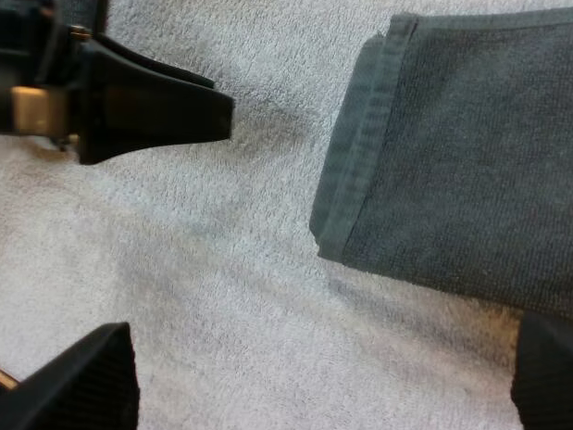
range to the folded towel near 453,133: 30.9 centimeters
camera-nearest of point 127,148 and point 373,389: Point 127,148
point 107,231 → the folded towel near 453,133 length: 26.2 centimeters
